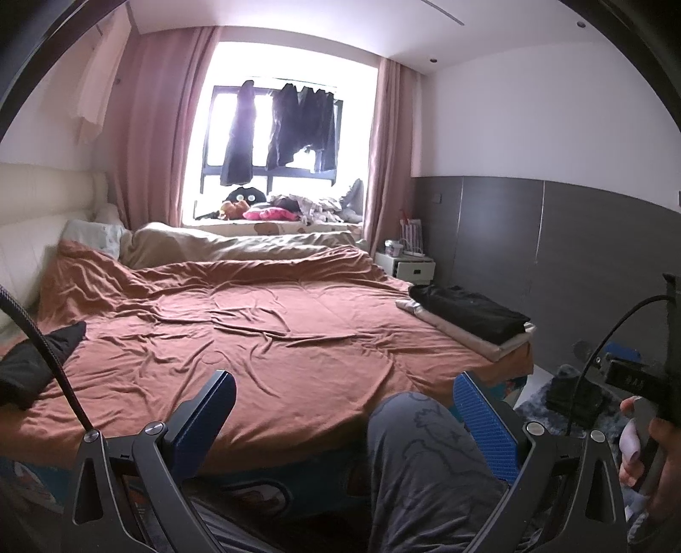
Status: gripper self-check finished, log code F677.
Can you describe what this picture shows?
A bedroom with a large bed under a rust-colored cover, clothes lying on it and hanging at a bright window, and two gripper jaws in the foreground.
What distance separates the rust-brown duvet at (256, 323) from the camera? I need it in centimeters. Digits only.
72.2
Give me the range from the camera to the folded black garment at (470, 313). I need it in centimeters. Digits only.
67.6
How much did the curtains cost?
I can't tell the price of the curtains from a photo.
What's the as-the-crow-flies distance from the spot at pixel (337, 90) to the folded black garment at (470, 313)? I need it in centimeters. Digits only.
267.7
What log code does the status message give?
F677
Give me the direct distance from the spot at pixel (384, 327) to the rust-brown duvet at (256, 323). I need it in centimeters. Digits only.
37.5
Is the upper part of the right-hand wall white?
Yes, it's white.
